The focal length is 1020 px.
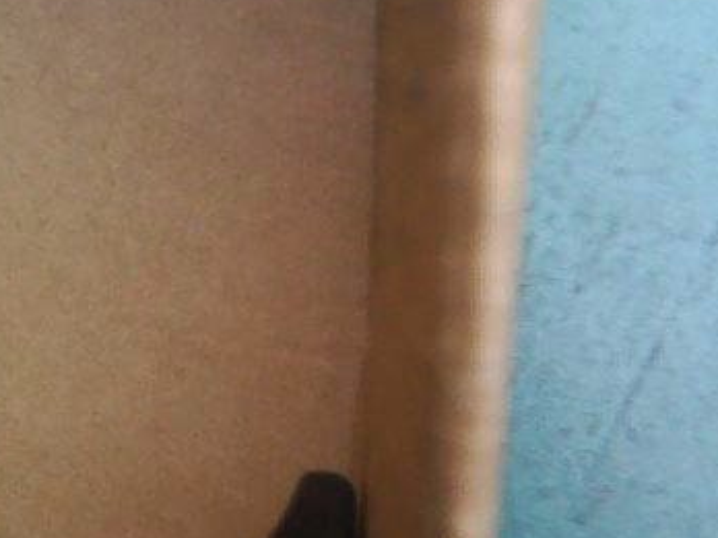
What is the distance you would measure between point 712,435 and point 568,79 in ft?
0.347

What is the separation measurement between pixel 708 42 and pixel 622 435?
0.114 meters

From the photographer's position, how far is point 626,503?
264 millimetres

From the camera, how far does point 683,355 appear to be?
271 mm

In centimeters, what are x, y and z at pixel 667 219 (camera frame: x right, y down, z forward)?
(8.4, -1.4, 27.9)

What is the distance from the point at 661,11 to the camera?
0.292 meters

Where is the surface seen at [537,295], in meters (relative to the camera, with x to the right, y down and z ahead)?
(0.049, 0.007, 0.278)

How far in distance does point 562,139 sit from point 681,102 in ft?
0.113

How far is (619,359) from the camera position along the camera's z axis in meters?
0.272

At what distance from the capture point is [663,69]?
0.288m

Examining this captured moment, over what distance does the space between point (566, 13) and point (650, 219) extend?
6.5 centimetres

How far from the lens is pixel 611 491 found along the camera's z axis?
0.869ft

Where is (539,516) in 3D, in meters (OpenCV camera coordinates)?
(0.047, 0.065, 0.265)

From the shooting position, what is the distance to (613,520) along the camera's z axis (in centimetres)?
26.3

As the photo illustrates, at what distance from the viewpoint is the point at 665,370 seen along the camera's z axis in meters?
0.271

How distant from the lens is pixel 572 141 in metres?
0.286
